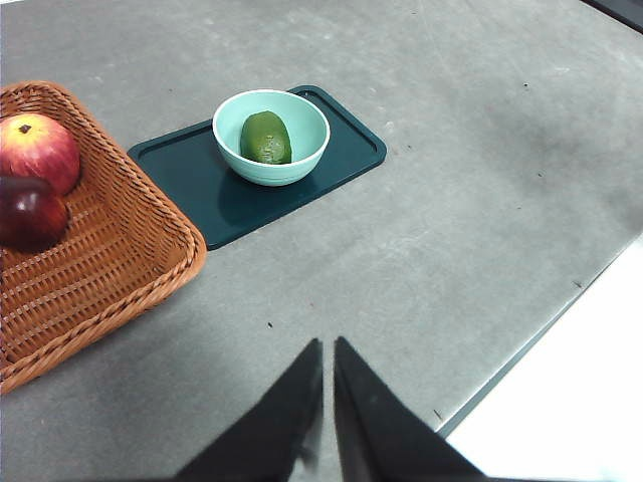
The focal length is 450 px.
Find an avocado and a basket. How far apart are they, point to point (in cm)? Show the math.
Avocado: at (264, 135), depth ≈ 47.6 cm
Basket: at (131, 250), depth ≈ 41.9 cm
Gap in the image plane ≈ 16.5 cm
Depth gap = 47.6 − 41.9 = 5.7 cm
Distance = √(gap in the image plane² + depth gap²) = √(16.5² + 5.7²) = 17.5 cm
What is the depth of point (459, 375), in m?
0.398
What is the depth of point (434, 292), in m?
0.447
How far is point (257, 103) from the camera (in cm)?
50.8
